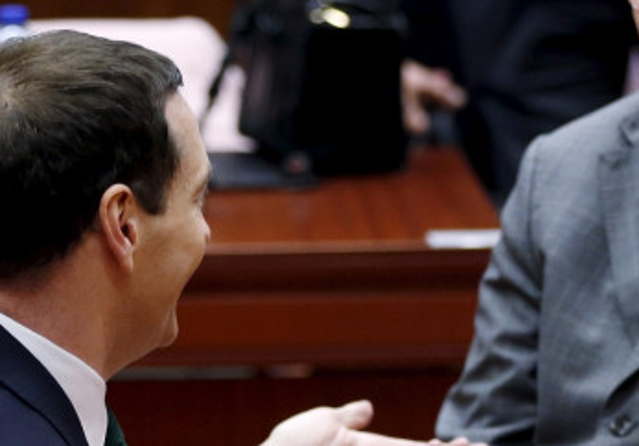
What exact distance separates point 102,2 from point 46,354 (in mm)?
9595

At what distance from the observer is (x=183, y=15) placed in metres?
12.4

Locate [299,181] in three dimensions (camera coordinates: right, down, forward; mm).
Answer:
(-31, -63, 6028)

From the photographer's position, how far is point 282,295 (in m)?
5.27

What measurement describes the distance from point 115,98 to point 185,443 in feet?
8.31

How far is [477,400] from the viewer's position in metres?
4.14

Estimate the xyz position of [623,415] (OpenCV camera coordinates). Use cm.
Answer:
(30, 19, 390)

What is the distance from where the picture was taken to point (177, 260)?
9.70 feet

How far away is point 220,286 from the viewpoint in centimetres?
530

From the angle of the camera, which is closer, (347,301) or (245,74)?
(347,301)

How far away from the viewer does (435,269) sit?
528 cm

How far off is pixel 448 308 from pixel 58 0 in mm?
7212

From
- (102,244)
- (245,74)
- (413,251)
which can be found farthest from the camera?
(245,74)

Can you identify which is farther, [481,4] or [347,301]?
[481,4]

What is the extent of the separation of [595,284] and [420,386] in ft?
4.14

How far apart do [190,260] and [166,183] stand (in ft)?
0.43

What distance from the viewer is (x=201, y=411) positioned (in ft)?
17.2

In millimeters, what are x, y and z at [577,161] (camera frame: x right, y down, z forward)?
(278, -67, 4235)

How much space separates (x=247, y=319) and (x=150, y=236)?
2.38m

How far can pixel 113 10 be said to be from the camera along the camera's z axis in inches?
485

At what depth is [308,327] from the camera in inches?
207

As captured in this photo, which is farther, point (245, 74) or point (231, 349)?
point (245, 74)

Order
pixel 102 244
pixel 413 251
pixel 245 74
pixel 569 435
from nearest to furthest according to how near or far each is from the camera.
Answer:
pixel 102 244, pixel 569 435, pixel 413 251, pixel 245 74
